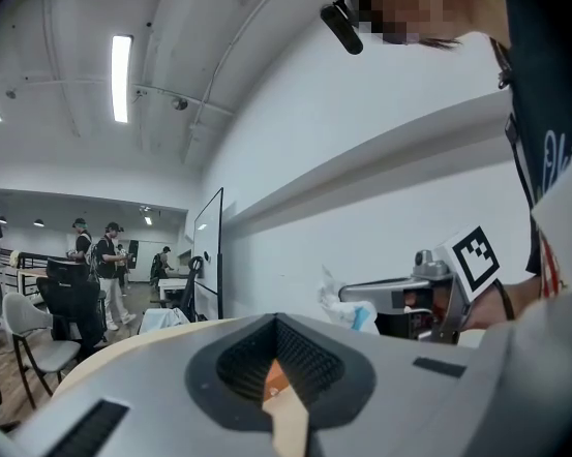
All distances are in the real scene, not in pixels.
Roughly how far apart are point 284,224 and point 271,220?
0.162 metres

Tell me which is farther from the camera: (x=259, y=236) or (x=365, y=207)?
(x=259, y=236)

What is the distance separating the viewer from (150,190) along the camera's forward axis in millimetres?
2291

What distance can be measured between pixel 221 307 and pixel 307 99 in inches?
60.61

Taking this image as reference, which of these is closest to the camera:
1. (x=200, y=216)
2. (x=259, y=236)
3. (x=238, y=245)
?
(x=259, y=236)

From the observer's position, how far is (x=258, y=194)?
106.2cm

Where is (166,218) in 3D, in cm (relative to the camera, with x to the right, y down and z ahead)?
(-389.1, -38.0, 426.7)

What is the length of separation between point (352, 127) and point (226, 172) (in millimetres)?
1515

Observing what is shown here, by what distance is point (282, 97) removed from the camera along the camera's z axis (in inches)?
39.78

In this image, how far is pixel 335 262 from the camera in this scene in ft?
2.445

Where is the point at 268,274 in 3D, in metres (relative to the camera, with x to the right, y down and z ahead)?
(-0.130, 0.346, 1.130)

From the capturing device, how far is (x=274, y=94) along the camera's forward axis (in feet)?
3.667

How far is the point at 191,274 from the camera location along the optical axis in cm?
141.9

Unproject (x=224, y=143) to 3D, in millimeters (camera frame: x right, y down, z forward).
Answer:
(-842, -1227, 1981)

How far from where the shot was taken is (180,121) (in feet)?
6.341

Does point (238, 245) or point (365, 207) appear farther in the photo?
point (238, 245)

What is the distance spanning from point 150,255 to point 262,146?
16.326 feet

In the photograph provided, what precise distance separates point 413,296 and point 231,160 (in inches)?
73.45

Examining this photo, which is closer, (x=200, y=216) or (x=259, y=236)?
(x=259, y=236)

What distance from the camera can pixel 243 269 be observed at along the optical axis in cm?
142.6

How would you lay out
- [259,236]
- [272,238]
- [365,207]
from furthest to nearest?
[259,236] → [272,238] → [365,207]

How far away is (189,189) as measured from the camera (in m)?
2.840

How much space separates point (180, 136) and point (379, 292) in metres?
3.378
